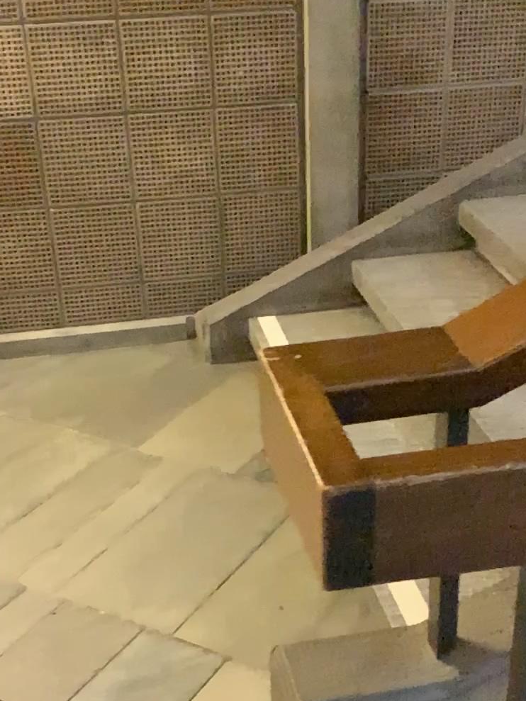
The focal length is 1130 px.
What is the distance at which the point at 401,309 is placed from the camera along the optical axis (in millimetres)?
3116

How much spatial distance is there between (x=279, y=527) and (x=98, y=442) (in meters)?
0.67

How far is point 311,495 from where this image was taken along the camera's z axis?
40.1 inches

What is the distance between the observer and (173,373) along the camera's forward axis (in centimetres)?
338

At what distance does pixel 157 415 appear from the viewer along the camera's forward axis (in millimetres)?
3127

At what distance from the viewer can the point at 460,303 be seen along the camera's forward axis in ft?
9.98

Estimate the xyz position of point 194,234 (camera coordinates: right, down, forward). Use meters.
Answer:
(-0.21, -0.35, 3.49)

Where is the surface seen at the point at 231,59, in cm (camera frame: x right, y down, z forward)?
(-9, -83, 330)

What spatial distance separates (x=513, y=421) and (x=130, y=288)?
1.53 meters

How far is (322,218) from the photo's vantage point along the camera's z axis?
352 cm

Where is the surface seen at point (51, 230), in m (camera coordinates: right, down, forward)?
(-0.63, -0.35, 3.40)

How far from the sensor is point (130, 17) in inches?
126

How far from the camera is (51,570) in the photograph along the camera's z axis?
97.2 inches

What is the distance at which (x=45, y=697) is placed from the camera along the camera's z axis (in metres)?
2.09
